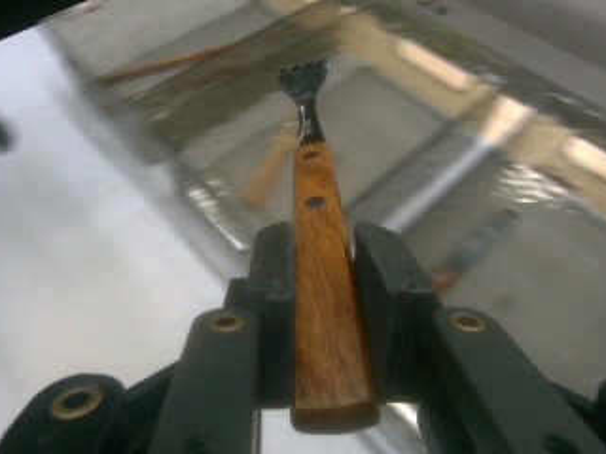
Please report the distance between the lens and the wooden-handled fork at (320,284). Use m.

0.091 metres

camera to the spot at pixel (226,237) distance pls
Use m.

0.336 metres

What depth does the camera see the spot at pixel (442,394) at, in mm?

67 millimetres

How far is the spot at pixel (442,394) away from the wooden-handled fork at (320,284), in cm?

3.3 centimetres

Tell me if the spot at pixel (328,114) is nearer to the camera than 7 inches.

nope

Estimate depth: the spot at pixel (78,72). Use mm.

341 millimetres

